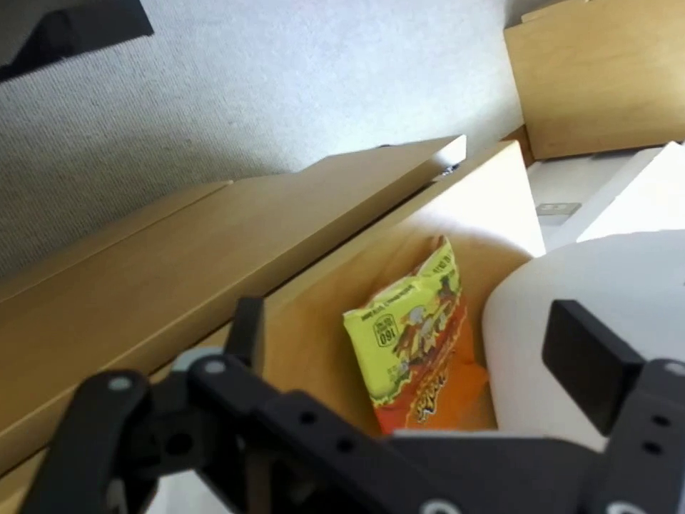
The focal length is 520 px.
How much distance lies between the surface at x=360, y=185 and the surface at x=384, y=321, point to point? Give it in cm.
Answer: About 16.2 centimetres
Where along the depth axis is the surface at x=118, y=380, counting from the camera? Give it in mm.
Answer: About 103 millimetres
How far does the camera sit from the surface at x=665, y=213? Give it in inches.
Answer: About 44.5 inches
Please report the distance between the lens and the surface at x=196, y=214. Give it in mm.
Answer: About 661 millimetres
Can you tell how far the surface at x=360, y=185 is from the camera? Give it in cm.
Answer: About 45.1 centimetres
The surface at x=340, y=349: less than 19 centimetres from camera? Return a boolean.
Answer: False
